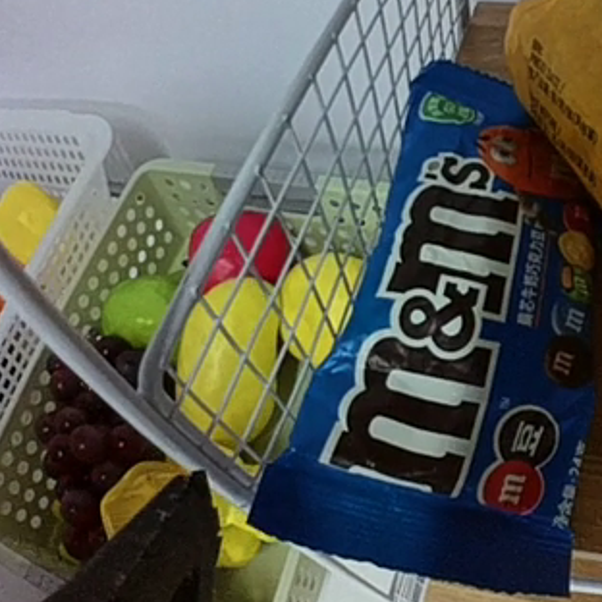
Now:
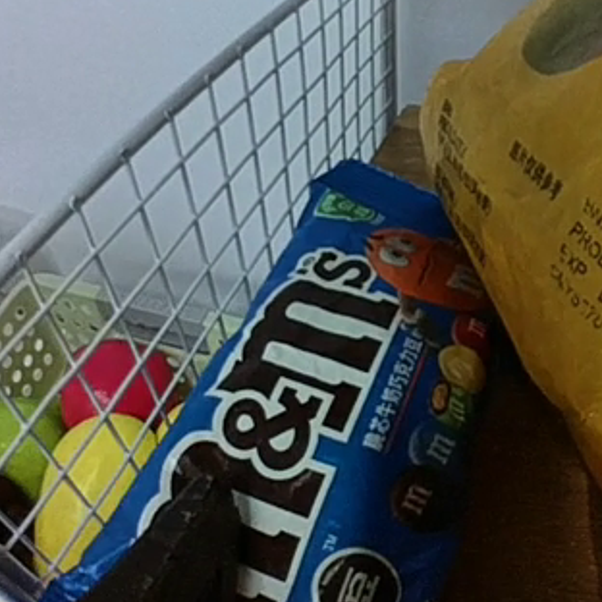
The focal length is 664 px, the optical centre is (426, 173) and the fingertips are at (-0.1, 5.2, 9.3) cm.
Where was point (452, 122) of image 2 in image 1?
[544, 59]
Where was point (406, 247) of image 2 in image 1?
[509, 146]
